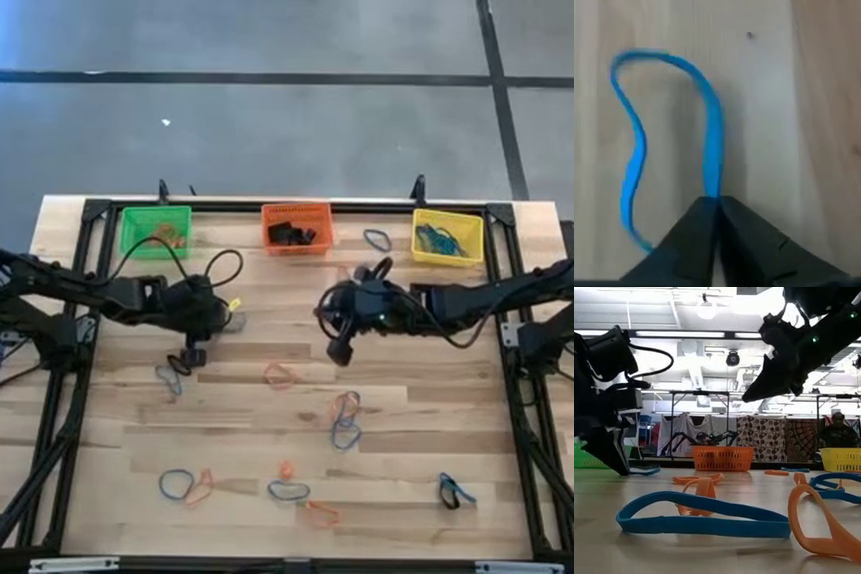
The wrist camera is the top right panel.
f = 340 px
| pixel (837, 221) depth | 0.108 m |
| straight-line distance pixel (814, 90) to pixel (788, 168) | 0.028 m |
| pixel (806, 84) depth value | 0.117 m |
| Distance (pixel (800, 27), pixel (857, 109)) | 0.034 m |
| Distance (pixel (837, 221), pixel (806, 84)) | 0.046 m |
| pixel (788, 168) distance from viewpoint | 0.112 m |
